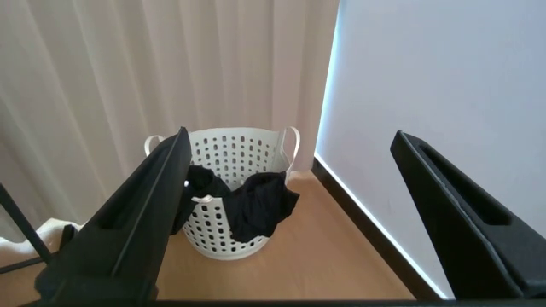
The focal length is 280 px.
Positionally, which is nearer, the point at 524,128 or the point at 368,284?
the point at 524,128

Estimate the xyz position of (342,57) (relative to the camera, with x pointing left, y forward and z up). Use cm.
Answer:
(-24.8, 96.5, 33.9)

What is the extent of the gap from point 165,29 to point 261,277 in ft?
2.60

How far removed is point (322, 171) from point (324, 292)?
528mm

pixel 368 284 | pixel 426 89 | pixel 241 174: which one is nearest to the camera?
pixel 426 89

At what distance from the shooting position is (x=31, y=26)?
677mm

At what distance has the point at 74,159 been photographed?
90.1 cm

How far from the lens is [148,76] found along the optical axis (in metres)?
0.81

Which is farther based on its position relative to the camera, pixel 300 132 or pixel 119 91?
pixel 300 132

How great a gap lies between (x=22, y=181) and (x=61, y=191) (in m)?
0.13

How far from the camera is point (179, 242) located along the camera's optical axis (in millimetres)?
985

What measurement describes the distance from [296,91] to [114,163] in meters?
0.69

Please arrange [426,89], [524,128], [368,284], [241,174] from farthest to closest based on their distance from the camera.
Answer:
[241,174] → [368,284] → [426,89] → [524,128]

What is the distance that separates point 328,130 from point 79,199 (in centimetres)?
95.7

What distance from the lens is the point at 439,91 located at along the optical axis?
0.65 meters

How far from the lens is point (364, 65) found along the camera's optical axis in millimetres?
872

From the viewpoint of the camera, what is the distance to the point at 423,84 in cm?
69.0

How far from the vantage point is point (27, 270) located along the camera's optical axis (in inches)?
34.52

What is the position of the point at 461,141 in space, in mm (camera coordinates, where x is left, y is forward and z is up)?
(-433, 628, 29)

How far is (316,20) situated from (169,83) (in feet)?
1.70

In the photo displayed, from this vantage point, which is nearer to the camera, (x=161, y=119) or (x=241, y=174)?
(x=161, y=119)

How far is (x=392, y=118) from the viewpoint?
80.8cm

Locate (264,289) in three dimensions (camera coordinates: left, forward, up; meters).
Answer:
(0.023, 0.855, -0.417)
